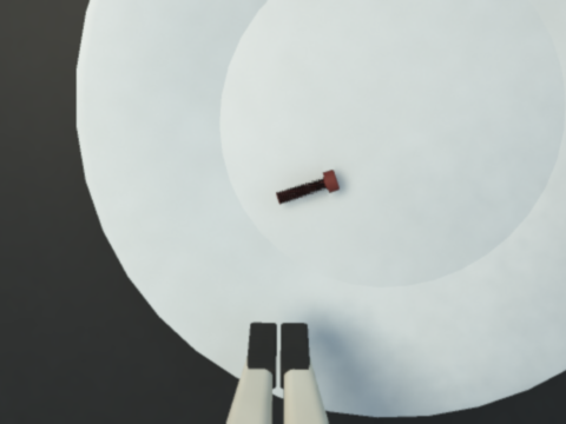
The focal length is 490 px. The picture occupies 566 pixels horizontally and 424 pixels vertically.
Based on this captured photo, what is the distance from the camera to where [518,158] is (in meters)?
0.17

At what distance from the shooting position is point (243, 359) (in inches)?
7.05

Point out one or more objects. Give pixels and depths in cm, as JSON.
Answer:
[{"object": "bolt", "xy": [310, 187], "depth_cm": 17.2}, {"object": "plate", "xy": [430, 163], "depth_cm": 17.3}]

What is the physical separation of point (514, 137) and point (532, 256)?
0.04 metres

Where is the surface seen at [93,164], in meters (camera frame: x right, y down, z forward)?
(-0.064, -0.016, 0.164)

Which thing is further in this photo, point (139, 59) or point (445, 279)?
point (445, 279)

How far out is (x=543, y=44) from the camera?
16.2 centimetres

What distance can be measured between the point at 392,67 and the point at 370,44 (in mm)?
11

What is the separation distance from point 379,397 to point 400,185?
7.9 centimetres

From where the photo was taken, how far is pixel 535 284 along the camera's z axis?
0.17m

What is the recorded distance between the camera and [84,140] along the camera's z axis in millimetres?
162

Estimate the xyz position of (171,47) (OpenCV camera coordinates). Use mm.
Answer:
(-37, -55, 162)

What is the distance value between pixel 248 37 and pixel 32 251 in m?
0.12

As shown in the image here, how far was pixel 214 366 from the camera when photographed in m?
0.20

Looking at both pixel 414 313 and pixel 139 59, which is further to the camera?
pixel 414 313

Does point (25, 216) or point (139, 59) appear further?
point (25, 216)

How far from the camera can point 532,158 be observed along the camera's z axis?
0.17 m

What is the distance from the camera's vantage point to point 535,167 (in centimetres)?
17.2
